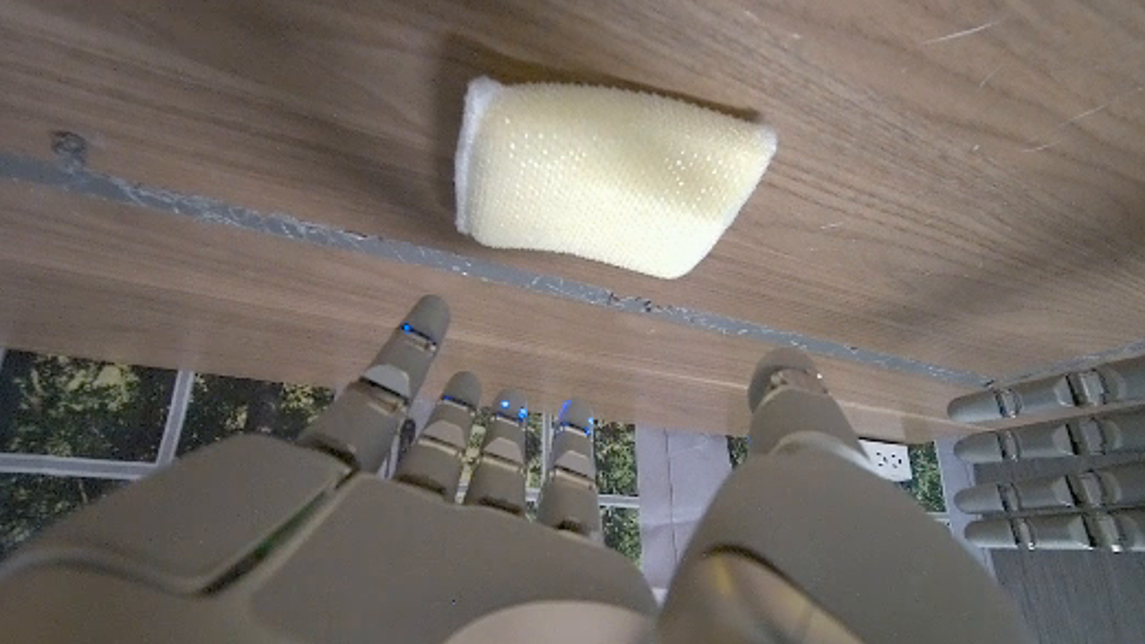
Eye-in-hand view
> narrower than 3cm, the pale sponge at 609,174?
Nope
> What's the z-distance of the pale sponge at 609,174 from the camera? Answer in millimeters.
The depth is 171mm.
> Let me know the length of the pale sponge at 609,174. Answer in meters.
0.105m.
